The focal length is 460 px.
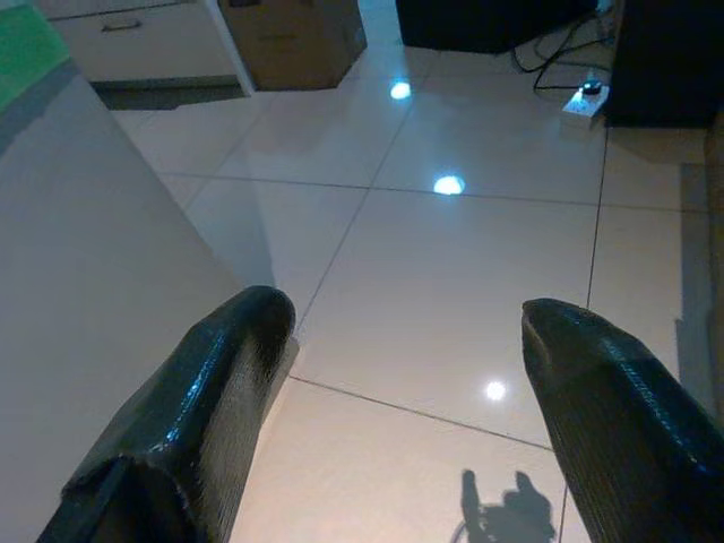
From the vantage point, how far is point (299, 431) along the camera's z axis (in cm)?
81.8

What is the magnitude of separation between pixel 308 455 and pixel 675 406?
31.46 inches

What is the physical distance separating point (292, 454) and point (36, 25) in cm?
68.8

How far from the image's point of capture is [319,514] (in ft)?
2.397

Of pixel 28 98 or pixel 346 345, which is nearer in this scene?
pixel 28 98

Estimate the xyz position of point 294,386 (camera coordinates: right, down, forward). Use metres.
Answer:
(-0.135, 0.218, 0.871)

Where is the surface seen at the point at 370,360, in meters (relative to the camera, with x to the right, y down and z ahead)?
(0.009, 0.167, 0.866)

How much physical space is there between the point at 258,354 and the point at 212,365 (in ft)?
0.057

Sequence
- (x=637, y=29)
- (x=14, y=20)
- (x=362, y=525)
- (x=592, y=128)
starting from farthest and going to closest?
(x=592, y=128) > (x=637, y=29) > (x=362, y=525) > (x=14, y=20)

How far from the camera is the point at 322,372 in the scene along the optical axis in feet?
2.863

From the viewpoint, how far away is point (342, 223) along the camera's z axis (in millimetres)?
1091

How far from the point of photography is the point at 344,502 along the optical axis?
2.403 ft

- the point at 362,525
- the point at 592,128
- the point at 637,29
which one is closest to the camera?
the point at 362,525

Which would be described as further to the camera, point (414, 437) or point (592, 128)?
point (592, 128)

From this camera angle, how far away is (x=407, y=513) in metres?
0.703

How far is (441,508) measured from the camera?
0.696 meters

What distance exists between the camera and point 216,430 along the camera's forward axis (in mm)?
64

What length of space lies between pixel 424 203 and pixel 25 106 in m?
0.779

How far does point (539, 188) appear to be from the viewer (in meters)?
1.012

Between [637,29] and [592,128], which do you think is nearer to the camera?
[637,29]

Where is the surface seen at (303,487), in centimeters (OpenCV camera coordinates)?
(-10.3, 35.8, 76.1)

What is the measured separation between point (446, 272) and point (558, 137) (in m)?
0.466

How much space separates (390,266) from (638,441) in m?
0.918
